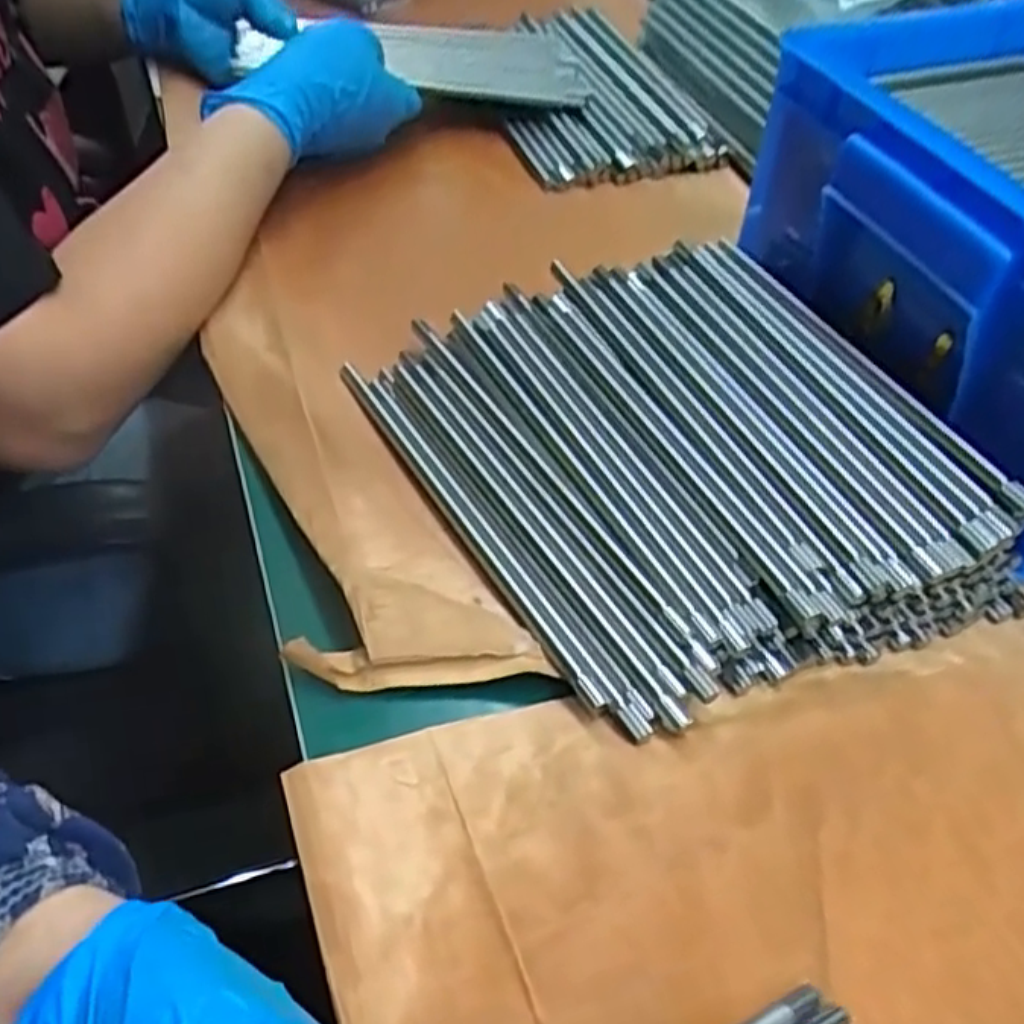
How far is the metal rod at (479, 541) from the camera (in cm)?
40.0
